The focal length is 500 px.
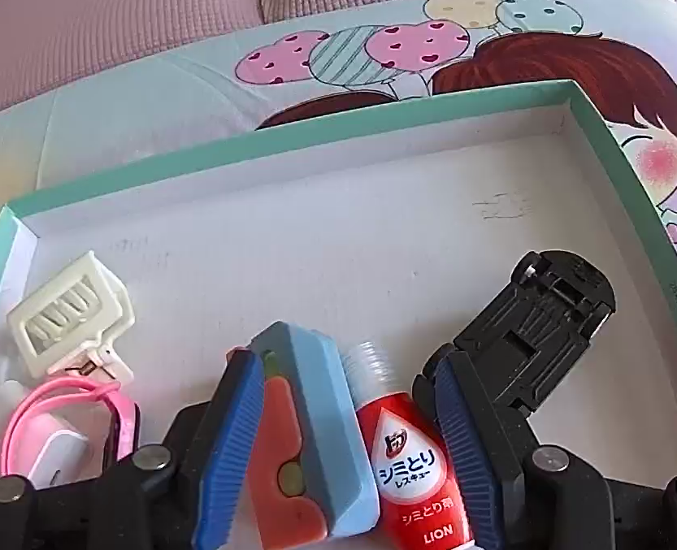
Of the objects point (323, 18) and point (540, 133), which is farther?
point (323, 18)

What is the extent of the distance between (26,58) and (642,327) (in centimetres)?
54.9

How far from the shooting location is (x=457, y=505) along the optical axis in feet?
0.43

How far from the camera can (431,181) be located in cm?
21.1

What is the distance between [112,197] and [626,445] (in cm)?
24.1

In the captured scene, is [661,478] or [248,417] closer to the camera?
[248,417]

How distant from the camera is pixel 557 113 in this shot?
0.658ft

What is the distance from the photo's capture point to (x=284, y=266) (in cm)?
20.3

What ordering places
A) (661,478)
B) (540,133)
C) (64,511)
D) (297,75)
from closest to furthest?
1. (64,511)
2. (661,478)
3. (540,133)
4. (297,75)

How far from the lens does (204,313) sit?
0.20m

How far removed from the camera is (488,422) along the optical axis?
3.52 inches

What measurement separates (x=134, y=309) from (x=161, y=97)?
156 millimetres

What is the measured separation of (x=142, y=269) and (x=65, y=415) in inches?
2.98

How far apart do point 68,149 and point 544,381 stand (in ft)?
0.97

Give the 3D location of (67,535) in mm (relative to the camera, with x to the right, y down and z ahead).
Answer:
(-46, 46, 68)

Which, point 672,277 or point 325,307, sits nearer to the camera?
point 672,277

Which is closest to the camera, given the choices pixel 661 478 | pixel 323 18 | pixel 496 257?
pixel 661 478

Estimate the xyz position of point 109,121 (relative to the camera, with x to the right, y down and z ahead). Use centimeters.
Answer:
(-14.9, -9.6, 28.7)

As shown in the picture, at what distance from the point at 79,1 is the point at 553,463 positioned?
60.2 cm

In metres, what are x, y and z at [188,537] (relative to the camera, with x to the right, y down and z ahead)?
(-0.024, 0.043, 0.070)

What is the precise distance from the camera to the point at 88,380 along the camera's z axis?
165mm

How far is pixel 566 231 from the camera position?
18.6 centimetres

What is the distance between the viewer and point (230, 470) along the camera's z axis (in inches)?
3.53
